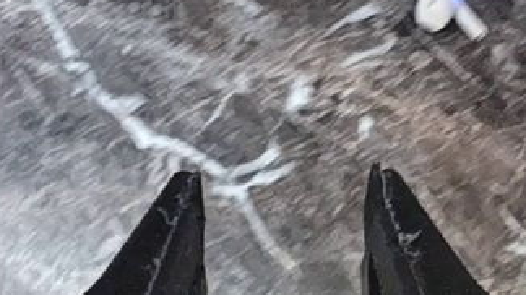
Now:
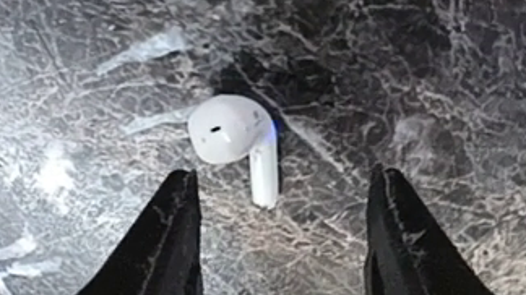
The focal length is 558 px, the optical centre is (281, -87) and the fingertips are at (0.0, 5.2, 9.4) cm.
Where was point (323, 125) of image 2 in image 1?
[454, 51]
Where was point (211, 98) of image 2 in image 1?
[393, 38]
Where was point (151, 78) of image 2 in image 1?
[359, 31]
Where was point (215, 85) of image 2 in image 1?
[394, 32]
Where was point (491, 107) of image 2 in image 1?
out of view
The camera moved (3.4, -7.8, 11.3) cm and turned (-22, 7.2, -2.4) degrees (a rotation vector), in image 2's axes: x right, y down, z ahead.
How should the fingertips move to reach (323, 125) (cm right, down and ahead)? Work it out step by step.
In image 1: (454, 51)
Lens distortion: large, but it has little effect on this depth
With the camera's turn undone = (454, 51) rotated by (22, -7.2, 2.4) degrees = (375, -162)
Disparity in y = -162 - 125 = -287 px
Pixels from centre = -162 - (-87) = -75 px
Depth = (focal length * move down - pixels from centre * move ahead) / disparity = (558 * (-7.8) - (-75) * 11.3) / (-287) = (-4352.4 - (-847.5)) / (-287) = -3504.9 / (-287) = 12.2 cm
Right of the camera: about 1.0 cm
Down from the camera: about 4.9 cm
From the fingertips = (right, down, depth) - fingertips = (1.0, 4.9, 12.2) - (0.0, 5.2, 9.4) = (1.0, -0.3, 2.8) cm
Between the fingers? no
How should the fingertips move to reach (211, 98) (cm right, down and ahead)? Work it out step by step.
In image 1: (393, 38)
Lens distortion: small
With the camera's turn undone = (393, 38) rotated by (22, -7.2, 2.4) degrees = (319, -177)
Disparity in y = -177 - 98 = -275 px
Pixels from centre = -177 - (-87) = -90 px
Depth = (focal length * move down - pixels from centre * move ahead) / disparity = (558 * (-7.8) - (-90) * 11.3) / (-275) = (-4352.4 - (-1017)) / (-275) = -3335.4 / (-275) = 12.1 cm
Right of the camera: about -1.6 cm
Down from the camera: about 4.2 cm
From the fingertips = (right, down, depth) - fingertips = (-1.6, 4.2, 12.1) - (0.0, 5.2, 9.4) = (-1.6, -1.0, 2.7) cm
Between the fingers? no
